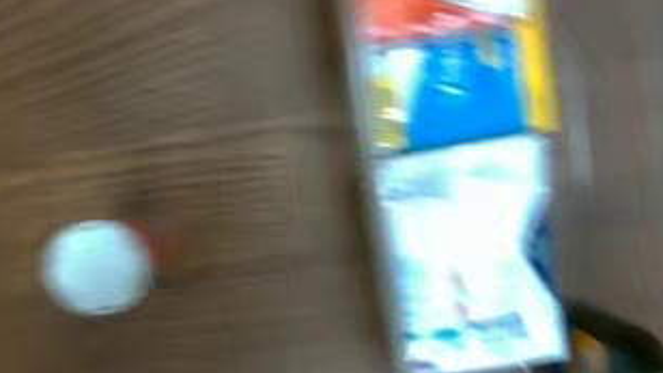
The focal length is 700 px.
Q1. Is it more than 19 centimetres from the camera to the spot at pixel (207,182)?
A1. yep

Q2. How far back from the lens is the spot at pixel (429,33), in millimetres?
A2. 328 millimetres

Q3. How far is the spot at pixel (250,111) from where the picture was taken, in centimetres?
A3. 37.8 centimetres

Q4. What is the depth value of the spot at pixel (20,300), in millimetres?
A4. 370 millimetres

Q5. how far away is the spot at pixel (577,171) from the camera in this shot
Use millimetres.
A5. 395 millimetres

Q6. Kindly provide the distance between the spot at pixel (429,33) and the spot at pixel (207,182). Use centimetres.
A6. 13.6 centimetres

